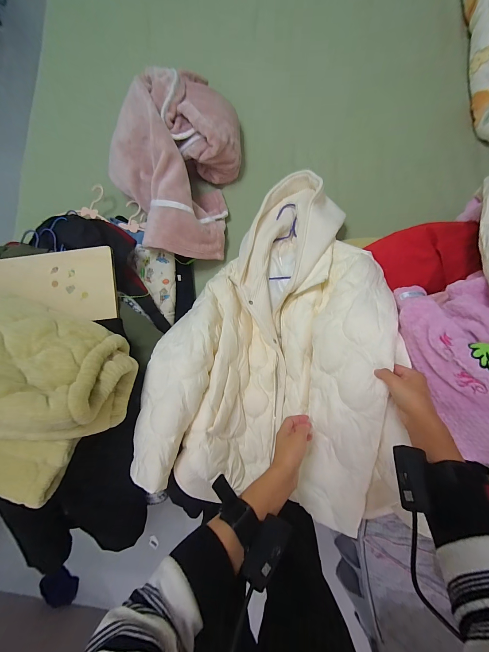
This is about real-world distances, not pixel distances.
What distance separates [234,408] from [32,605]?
132.8 cm

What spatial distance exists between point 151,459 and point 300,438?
29.1 centimetres

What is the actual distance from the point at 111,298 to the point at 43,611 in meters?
1.402

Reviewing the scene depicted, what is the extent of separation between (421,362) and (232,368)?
0.366 meters

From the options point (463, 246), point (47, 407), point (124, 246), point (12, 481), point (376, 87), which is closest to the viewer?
point (47, 407)

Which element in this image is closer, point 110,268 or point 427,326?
point 427,326

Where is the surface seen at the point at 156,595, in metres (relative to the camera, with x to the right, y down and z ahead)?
(-0.091, 0.279, 0.265)

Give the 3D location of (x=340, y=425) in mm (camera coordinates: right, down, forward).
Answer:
(178, 185, 475)

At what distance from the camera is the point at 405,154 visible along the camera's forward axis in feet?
2.244

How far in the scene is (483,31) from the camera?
2.135ft

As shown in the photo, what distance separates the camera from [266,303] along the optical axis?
0.632m

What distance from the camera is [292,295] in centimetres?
60.1

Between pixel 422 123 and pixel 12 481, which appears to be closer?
pixel 12 481

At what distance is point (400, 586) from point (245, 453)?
1.510 ft

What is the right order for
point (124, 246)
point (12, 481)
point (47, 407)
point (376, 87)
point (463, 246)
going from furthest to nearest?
point (376, 87) → point (124, 246) → point (463, 246) → point (12, 481) → point (47, 407)

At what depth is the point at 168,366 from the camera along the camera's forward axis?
54.6 centimetres

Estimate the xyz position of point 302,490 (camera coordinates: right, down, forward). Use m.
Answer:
(0.118, 0.335, 0.521)

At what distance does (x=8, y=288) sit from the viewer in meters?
0.566

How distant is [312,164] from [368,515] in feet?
3.137

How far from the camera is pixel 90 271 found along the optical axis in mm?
580

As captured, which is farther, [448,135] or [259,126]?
[259,126]

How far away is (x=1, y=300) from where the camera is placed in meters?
0.506

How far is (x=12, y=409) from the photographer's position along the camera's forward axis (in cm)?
38.7
